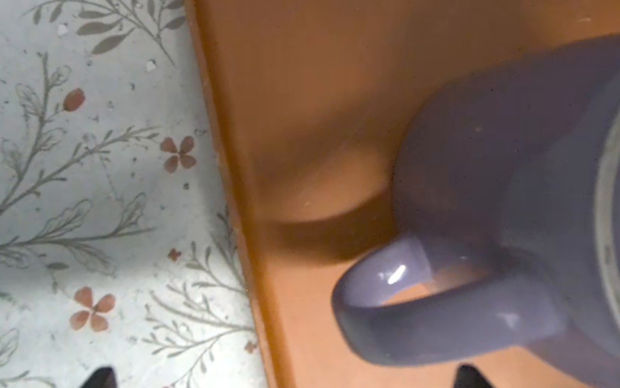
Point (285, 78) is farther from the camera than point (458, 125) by 23 mm.
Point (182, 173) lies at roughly 170 mm from the camera.
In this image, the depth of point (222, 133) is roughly 164 mm.
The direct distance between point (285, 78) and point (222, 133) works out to 29 mm.
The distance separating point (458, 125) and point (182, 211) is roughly 93 mm.
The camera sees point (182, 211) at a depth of 171 mm.
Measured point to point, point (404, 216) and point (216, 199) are 64 mm apart.
